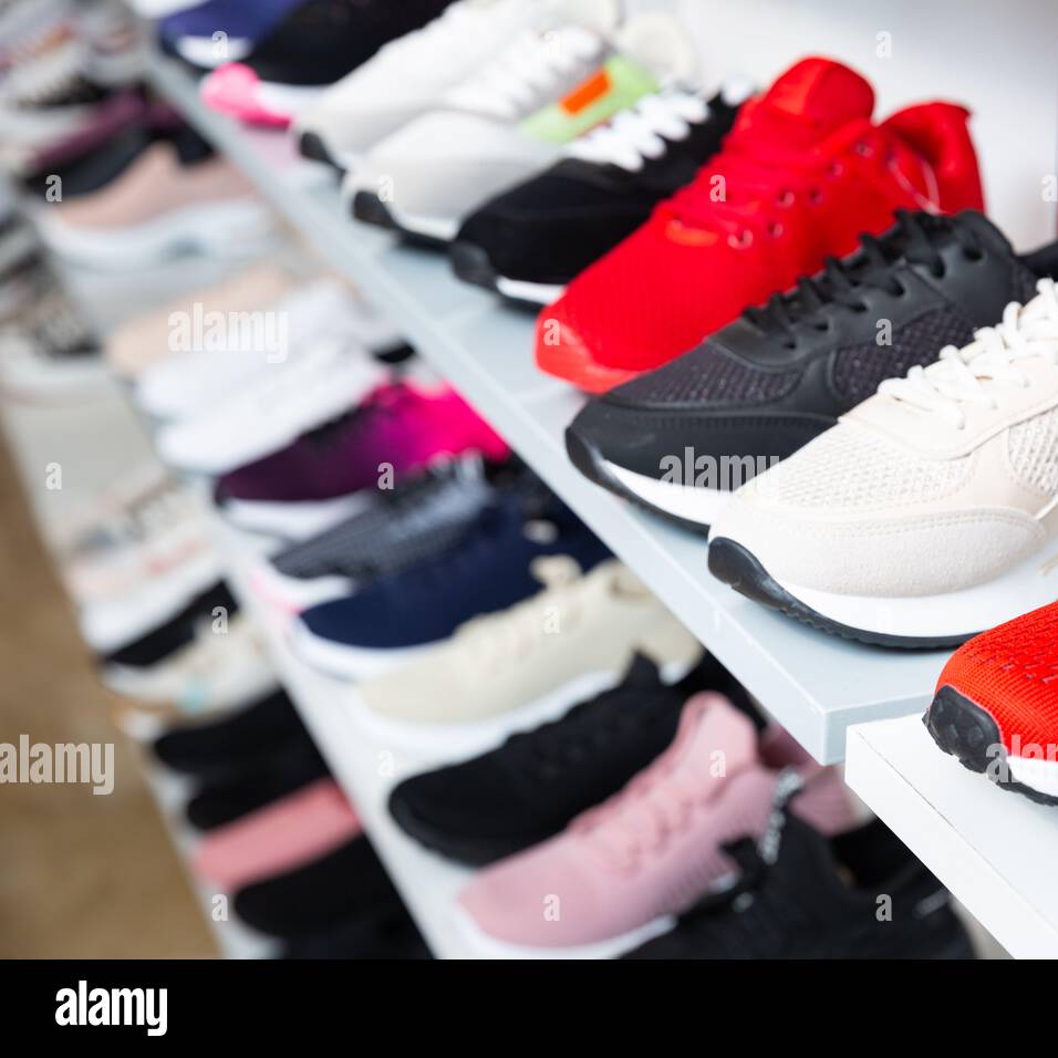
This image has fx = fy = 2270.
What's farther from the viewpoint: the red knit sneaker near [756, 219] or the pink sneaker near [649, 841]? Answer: The pink sneaker
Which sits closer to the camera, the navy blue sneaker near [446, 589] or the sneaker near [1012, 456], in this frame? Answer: The sneaker
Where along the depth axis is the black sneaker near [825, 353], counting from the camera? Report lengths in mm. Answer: 956 mm
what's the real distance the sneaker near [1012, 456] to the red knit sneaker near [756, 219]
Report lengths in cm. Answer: 22.1 cm
